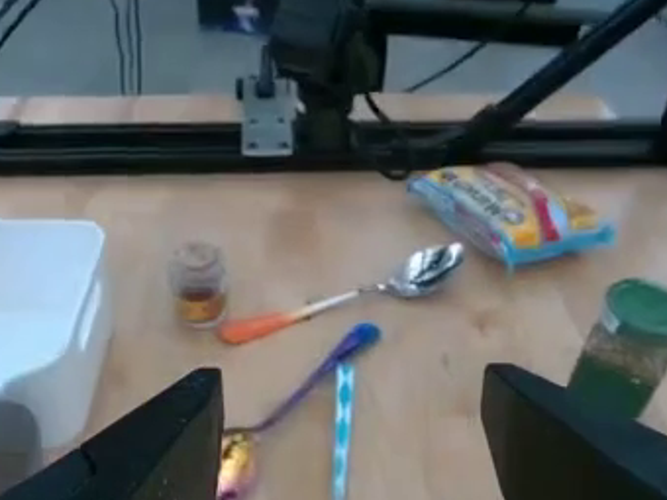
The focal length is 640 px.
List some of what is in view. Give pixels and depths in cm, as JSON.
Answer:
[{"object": "white bin", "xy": [30, 340], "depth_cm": 43.9}]

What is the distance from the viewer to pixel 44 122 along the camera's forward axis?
2.255 ft

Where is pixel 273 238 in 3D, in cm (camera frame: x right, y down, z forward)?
(-5.3, -1.0, 55.4)

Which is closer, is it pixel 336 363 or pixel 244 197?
pixel 336 363

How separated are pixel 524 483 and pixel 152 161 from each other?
0.580 metres

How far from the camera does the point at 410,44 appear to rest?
91.8 cm

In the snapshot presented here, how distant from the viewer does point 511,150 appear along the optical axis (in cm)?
66.0

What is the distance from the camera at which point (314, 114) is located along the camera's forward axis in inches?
24.80

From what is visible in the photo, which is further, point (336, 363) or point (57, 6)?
point (57, 6)

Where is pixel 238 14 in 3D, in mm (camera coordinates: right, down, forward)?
(-476, -1161, 3153)

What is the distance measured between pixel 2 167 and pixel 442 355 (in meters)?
0.457

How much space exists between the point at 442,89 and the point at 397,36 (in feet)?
0.392

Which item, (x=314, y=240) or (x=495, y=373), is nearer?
(x=495, y=373)

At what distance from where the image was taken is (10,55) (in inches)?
112.29

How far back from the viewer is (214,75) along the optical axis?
2744 millimetres

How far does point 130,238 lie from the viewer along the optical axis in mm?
544

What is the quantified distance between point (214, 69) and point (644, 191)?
7.941 feet

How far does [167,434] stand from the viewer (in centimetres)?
7.6
